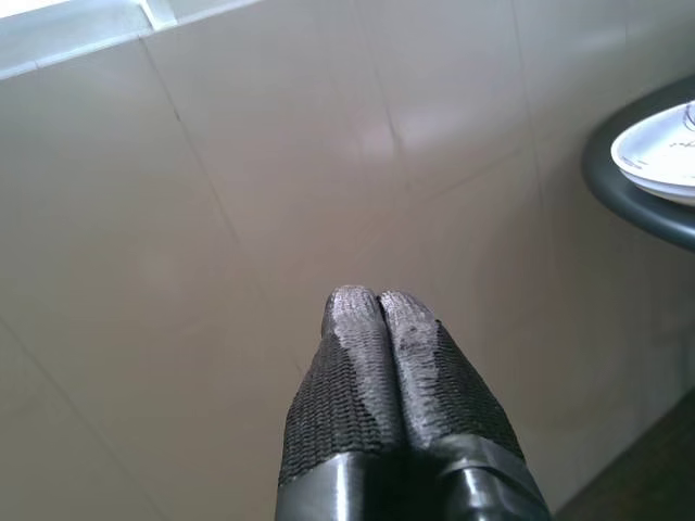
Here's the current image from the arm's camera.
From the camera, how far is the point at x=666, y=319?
83.4cm
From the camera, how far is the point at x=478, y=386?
6.7cm
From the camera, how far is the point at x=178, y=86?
35.0cm
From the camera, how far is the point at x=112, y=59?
32.6cm
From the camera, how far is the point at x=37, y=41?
35.0cm
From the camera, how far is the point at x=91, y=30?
36.7cm
